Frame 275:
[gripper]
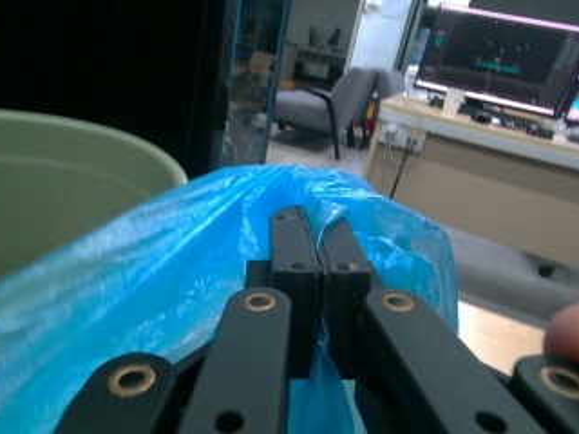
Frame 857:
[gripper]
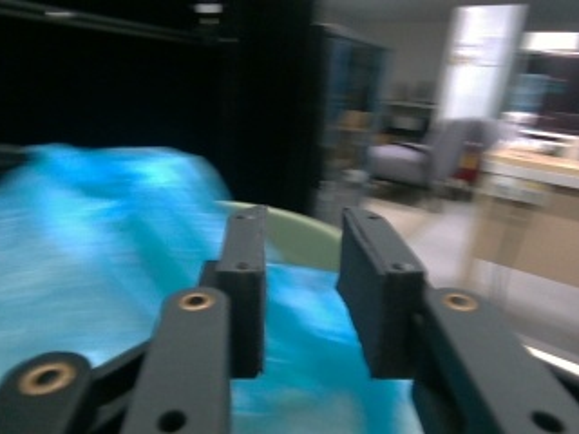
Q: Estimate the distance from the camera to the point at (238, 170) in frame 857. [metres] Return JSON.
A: {"estimate_m": 1.60}
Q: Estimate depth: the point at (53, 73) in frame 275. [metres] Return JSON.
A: {"estimate_m": 1.24}
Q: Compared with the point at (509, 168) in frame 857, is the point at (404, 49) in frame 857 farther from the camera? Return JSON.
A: {"estimate": true}
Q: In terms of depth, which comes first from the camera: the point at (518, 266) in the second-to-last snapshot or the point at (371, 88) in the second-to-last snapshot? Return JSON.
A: {"estimate": "point at (518, 266) in the second-to-last snapshot"}
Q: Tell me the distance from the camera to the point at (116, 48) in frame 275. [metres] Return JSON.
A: {"estimate_m": 1.35}
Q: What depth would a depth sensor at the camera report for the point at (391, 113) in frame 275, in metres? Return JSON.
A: {"estimate_m": 1.53}
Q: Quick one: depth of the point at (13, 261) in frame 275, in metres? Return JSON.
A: {"estimate_m": 0.28}
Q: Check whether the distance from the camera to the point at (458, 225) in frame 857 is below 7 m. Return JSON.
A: {"estimate": true}
